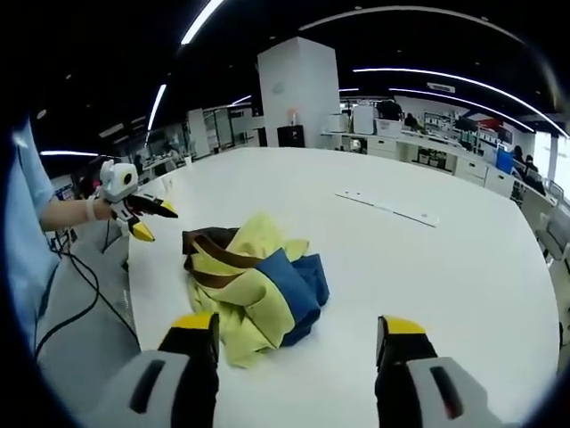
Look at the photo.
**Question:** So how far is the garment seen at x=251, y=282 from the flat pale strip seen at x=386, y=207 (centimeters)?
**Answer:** ~39.3 cm.

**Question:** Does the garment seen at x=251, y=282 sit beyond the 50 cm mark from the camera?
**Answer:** No.

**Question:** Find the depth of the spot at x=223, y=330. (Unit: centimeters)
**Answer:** ~18.9 cm.

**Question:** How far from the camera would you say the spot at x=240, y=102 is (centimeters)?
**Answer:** ~498.0 cm.

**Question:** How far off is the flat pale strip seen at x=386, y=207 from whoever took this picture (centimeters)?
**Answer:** ~43.9 cm.

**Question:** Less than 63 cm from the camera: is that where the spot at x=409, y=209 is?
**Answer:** Yes.

